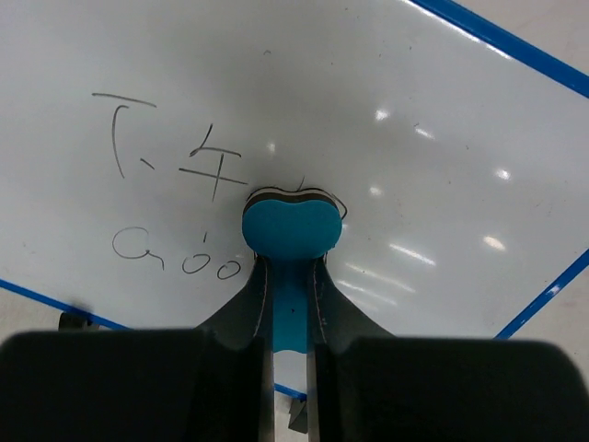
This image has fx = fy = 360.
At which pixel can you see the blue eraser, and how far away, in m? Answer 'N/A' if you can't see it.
(292, 226), 0.14 meters

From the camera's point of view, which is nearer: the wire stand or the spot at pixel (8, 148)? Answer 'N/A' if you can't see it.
N/A

